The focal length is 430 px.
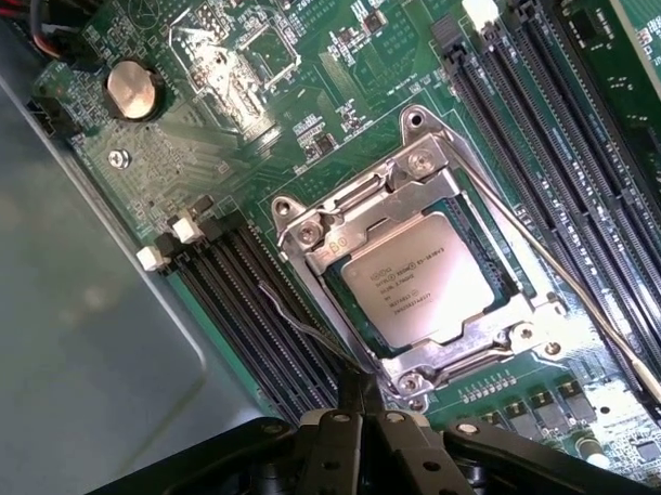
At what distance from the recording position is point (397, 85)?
14.0 cm

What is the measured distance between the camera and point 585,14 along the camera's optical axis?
10.8 cm

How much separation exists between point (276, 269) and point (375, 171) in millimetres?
54

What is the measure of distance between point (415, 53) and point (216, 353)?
0.140m

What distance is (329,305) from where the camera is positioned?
164 mm

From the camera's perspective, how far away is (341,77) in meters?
0.143

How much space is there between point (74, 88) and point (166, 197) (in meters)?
0.055

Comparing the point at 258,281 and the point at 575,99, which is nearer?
the point at 575,99

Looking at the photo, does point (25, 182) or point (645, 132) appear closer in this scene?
point (645, 132)

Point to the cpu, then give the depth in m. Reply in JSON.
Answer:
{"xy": [419, 284], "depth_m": 0.149}

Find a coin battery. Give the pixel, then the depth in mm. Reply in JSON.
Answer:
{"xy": [131, 90], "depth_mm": 154}

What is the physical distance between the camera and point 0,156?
0.476ft

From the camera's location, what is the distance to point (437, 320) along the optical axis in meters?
0.151

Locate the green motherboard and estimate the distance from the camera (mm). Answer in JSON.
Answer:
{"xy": [250, 88], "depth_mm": 150}

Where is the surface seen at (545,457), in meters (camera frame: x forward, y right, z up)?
(0.087, 0.044, -0.043)

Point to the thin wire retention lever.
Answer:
[586, 305]

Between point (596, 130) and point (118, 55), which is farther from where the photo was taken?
point (118, 55)

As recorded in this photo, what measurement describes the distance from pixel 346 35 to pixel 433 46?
0.092ft

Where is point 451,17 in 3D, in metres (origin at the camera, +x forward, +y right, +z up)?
(0.115, 0.032, 0.062)

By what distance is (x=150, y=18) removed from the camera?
0.495 ft

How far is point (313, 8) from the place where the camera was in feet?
0.455
